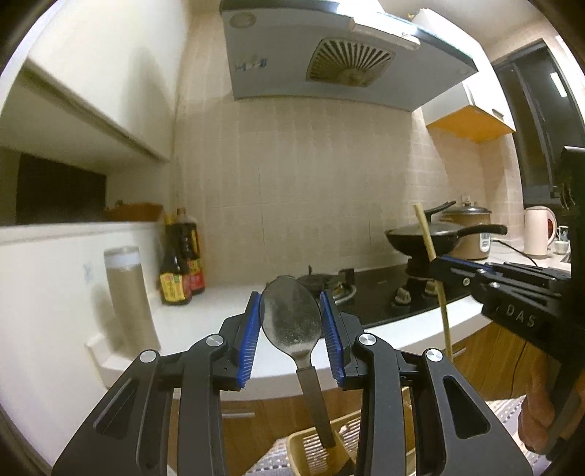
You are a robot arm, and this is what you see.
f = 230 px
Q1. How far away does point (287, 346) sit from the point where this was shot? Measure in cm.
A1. Roughly 10.2 cm.

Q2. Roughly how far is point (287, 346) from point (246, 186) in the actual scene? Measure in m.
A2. The distance is about 0.785 m.

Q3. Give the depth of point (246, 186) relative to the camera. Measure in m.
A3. About 0.821 m.

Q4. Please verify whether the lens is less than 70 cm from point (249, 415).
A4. yes

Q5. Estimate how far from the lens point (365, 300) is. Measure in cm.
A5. Roughly 53.1 cm.

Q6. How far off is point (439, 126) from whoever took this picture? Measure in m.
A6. The depth is 0.886 m.

